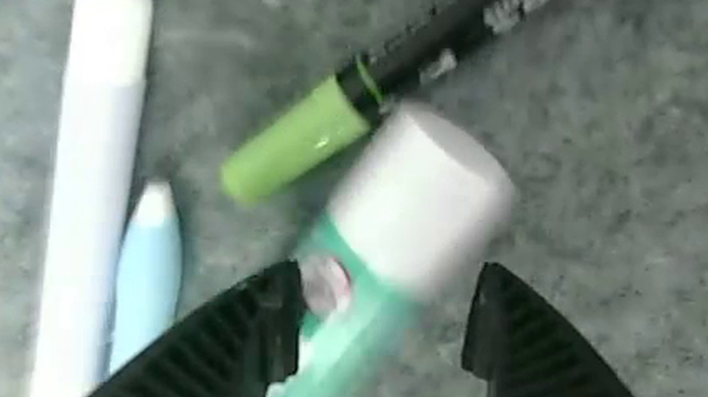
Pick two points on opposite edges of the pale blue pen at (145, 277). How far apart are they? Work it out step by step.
Physical size ~ 1.1 cm
Edge pixels: (118, 275), (181, 281)
Size in the image = sqrt((181 - 118)**2 + (281 - 275)**2) = 63 px
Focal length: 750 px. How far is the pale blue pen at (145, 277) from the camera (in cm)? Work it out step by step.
Distance = focal length * physical size / size in the image = 750 * 1.1 / 63 = 13.1 cm
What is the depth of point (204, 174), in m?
0.12
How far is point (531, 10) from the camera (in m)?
0.11
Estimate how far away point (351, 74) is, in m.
0.11
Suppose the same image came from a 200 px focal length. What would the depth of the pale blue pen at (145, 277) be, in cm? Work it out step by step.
Distance = focal length * physical size / size in the image = 200 * 1.1 / 63 = 3.5 cm
